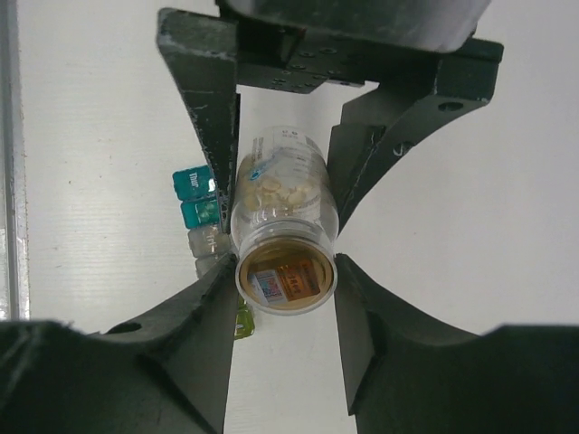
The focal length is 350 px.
the bottle at (x=284, y=216) aperture needed (cm): 4.9
depth at the bottle at (x=284, y=216) (cm): 14.2
